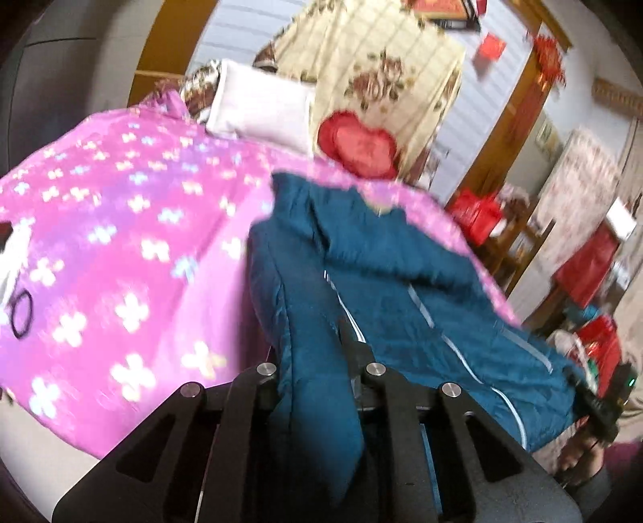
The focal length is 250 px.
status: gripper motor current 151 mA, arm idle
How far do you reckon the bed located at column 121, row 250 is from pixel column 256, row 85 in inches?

33.1 inches

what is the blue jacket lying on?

the pink flowered bedding

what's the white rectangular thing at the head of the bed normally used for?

resting your head on

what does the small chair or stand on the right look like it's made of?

It looks like it's made of wood.

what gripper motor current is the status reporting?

The gripper motor current is reported as 151 mA.

